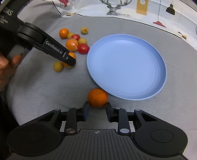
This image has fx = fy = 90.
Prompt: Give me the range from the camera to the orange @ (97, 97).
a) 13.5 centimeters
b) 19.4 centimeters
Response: a) 13.5 centimeters

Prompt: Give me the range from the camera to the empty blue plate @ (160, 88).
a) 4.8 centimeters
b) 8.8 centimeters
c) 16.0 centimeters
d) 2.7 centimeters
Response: c) 16.0 centimeters

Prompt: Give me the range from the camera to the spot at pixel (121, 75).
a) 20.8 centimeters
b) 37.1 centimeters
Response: a) 20.8 centimeters

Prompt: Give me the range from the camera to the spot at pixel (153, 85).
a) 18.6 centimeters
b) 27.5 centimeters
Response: a) 18.6 centimeters

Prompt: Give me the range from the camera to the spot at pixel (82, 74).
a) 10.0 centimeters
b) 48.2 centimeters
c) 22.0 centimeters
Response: c) 22.0 centimeters

